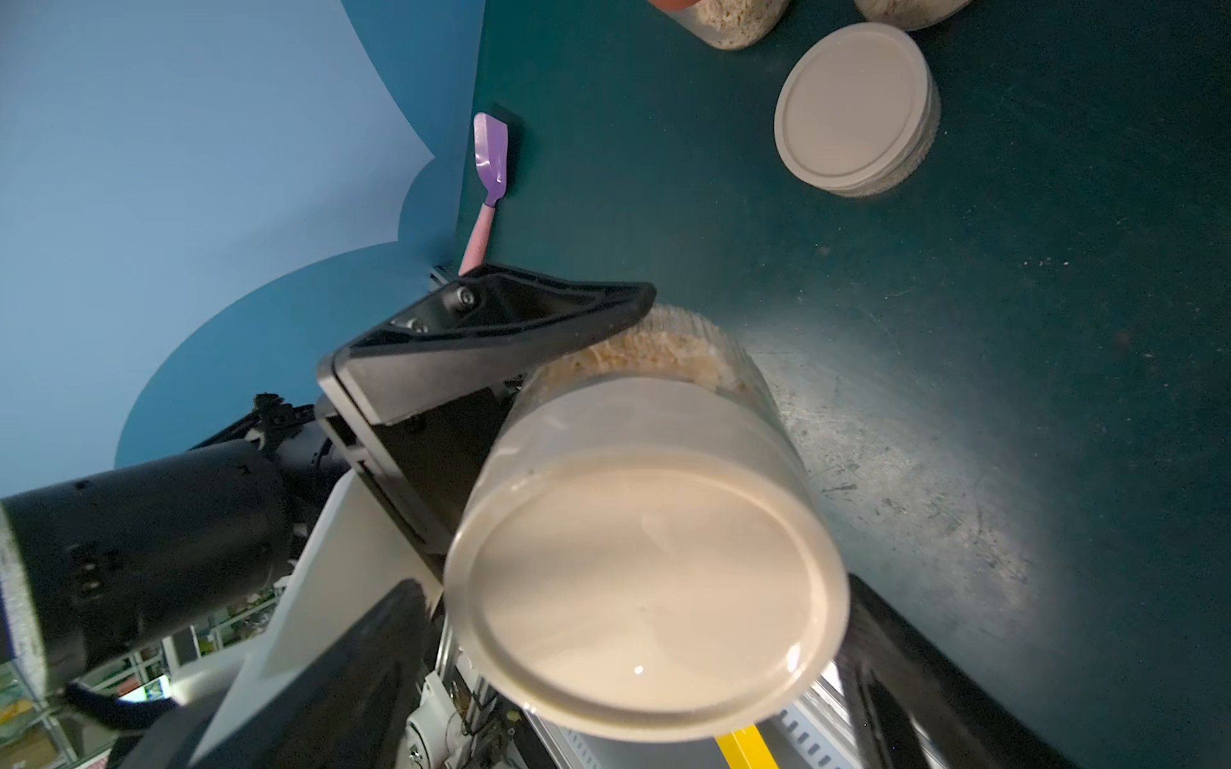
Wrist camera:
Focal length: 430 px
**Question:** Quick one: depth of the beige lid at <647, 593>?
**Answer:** That's 8.6 cm.

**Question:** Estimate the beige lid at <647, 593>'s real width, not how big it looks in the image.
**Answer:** Probably around 7.7 cm.

